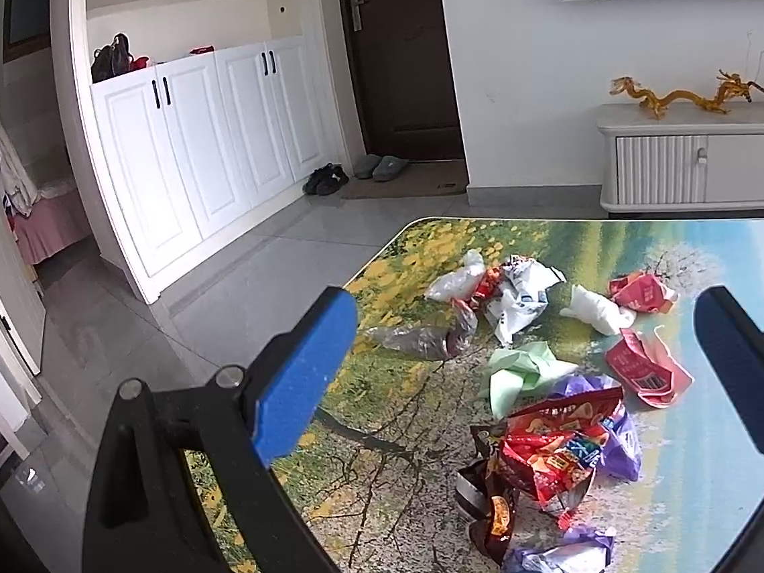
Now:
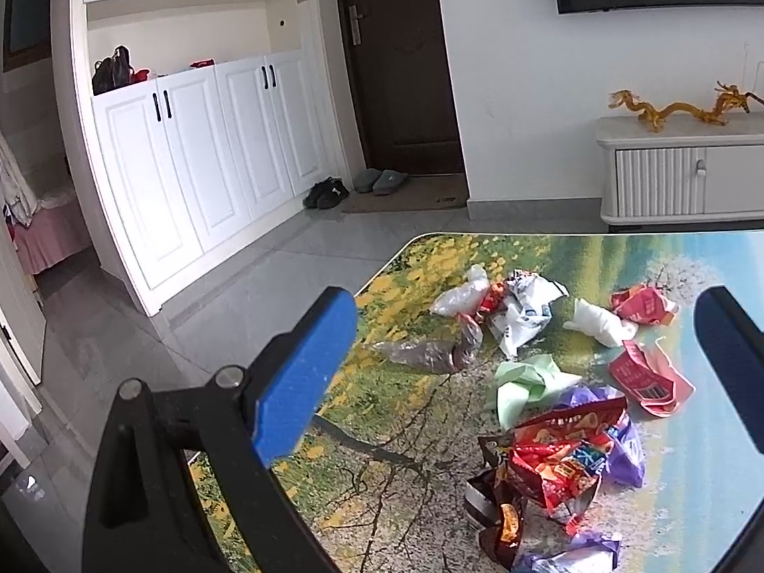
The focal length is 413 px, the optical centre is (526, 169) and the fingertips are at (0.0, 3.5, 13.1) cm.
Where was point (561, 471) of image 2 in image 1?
[555, 463]
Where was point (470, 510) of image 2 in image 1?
[461, 501]
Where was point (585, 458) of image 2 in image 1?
[579, 450]
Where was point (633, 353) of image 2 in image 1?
[631, 342]
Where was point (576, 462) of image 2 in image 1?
[569, 453]
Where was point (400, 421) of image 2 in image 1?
[392, 408]
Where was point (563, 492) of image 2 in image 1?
[556, 485]
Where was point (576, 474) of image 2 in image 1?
[569, 467]
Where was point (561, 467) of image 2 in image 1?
[555, 459]
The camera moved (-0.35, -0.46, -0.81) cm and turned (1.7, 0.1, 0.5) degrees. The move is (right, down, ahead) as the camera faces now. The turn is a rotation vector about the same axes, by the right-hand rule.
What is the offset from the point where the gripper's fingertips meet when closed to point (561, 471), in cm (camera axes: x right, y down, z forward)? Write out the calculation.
Same point in image 1: (555, 463)
Lens distortion: too large to triangulate
Depth ≈ 19.8 cm
Right of the camera ≈ 2.1 cm
Down from the camera ≈ 18.1 cm
Offset = (right, down, depth) - fingertips = (2.1, 18.1, 19.8) - (0.0, 3.5, 13.1) = (2.1, 14.6, 6.7) cm
Between the fingers? no
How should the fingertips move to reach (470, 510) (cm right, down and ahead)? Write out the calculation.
Same point in image 1: (461, 501)
Lens distortion: too large to triangulate
Depth ≈ 19.7 cm
Right of the camera ≈ -3.7 cm
Down from the camera ≈ 22.0 cm
Offset = (right, down, depth) - fingertips = (-3.7, 22.0, 19.7) - (0.0, 3.5, 13.1) = (-3.7, 18.5, 6.6) cm
Between the fingers? no
